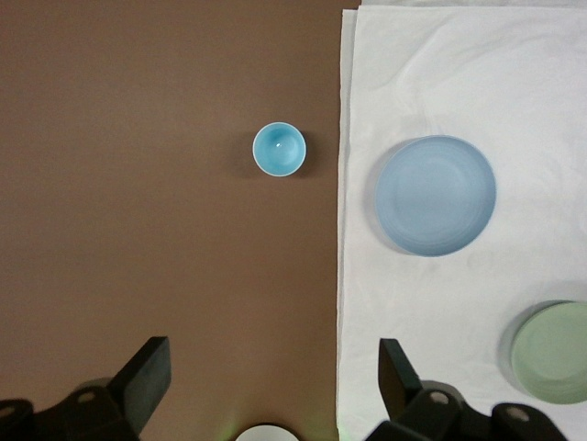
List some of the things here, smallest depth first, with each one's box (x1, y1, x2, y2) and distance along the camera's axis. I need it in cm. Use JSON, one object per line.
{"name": "white cloth", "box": [338, 6, 587, 441], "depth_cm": 56.0}
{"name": "light blue cup", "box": [252, 122, 306, 176], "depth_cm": 58.5}
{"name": "blue plate", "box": [375, 135, 496, 256], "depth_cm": 59.1}
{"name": "green plate", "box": [511, 302, 587, 404], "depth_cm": 64.1}

